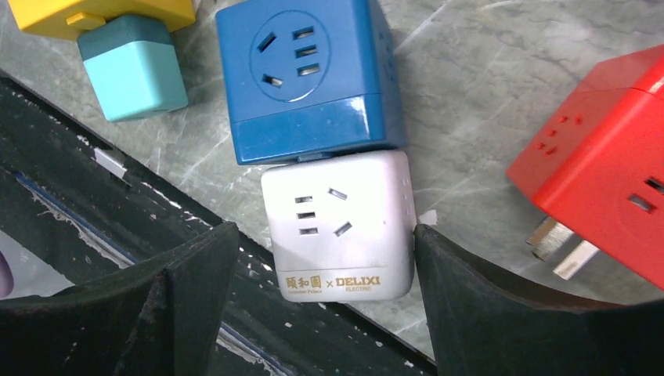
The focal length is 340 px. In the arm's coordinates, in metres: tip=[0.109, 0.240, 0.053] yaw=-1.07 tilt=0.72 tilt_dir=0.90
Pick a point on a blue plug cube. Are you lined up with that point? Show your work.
Blue plug cube: at (128, 51)
Where the gripper would land if lowered vertically: (325, 229)
Gap right in the image ≈ -0.100 m
Gap up in the image ≈ 0.079 m
Image right, in the arm's axes = (cos(yaw), sin(yaw)) = (cos(-1.07), sin(-1.07)) = (0.480, -0.877)
Image up, in the arm's axes = (-sin(yaw), cos(yaw)) = (0.877, 0.480)
Move = gap right · image right + gap up · image up = -0.100 · (0.480, -0.877) + 0.079 · (0.877, 0.480) = (0.021, 0.126) m
New position = tip + move = (0.109, 0.240) + (0.021, 0.126) = (0.130, 0.366) m
Distance to move = √(0.021² + 0.126²) = 0.128 m
Lined up (within 0.02 m)? 0.128 ≥ 0.02, so no
